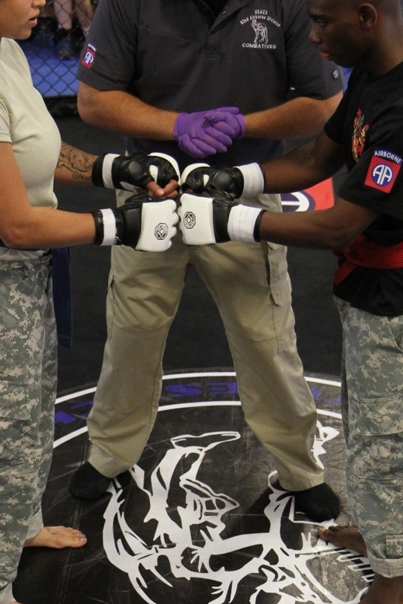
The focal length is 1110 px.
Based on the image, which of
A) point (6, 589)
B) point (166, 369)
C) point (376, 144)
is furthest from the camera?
point (166, 369)

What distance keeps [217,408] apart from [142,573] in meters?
0.74

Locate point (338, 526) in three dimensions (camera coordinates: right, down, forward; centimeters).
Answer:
(34, 55, 279)

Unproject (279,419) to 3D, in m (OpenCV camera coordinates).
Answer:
(0.19, 0.29, 2.81)

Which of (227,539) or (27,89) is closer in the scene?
(27,89)

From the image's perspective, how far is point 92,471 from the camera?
115 inches

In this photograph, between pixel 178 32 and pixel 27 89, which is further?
pixel 178 32

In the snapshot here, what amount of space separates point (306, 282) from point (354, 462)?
68.5 inches

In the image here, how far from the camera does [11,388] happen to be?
227 cm

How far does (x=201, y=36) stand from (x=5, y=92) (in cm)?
68

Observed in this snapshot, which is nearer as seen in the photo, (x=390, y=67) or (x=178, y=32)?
(x=390, y=67)

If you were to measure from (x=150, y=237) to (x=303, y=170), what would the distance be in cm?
44

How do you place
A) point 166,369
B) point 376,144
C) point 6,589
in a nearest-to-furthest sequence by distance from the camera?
point 376,144 → point 6,589 → point 166,369

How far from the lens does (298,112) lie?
2.59 meters

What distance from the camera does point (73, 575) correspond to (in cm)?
261

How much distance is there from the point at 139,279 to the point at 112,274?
0.34 feet

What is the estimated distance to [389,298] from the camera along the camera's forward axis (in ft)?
7.20

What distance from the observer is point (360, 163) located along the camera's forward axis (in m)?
2.05

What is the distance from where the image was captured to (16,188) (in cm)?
205

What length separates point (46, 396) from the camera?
98.5 inches

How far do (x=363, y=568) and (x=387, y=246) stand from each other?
2.94 feet

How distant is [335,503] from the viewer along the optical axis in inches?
112

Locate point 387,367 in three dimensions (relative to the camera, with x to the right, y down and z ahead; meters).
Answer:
(0.37, 0.13, 2.24)
